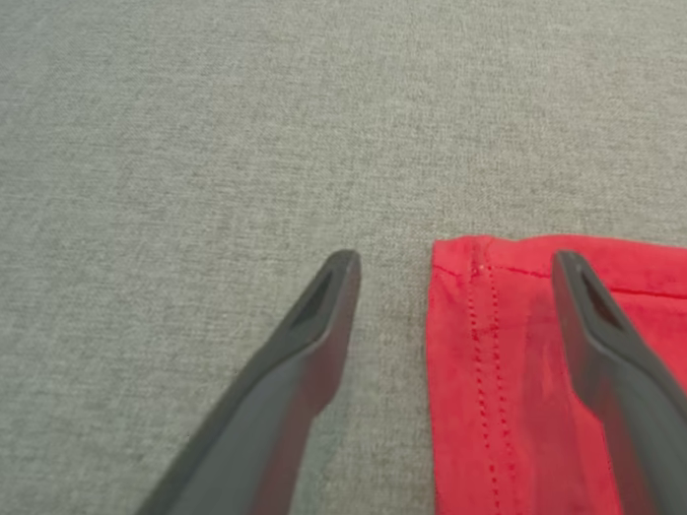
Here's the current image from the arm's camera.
depth at point (322, 145): 16.2 cm
dist point (322, 145) to point (269, 103): 2.9 cm
point (580, 148)-to-point (183, 104) depth gap: 2.8 cm
point (137, 176) camera depth: 16.2 cm
larger camera distance point (254, 218) or point (269, 103): Point (269, 103)
3D dist point (580, 148) to point (71, 312): 15.8 cm
straight-line distance point (137, 176) to point (183, 104): 3.4 cm
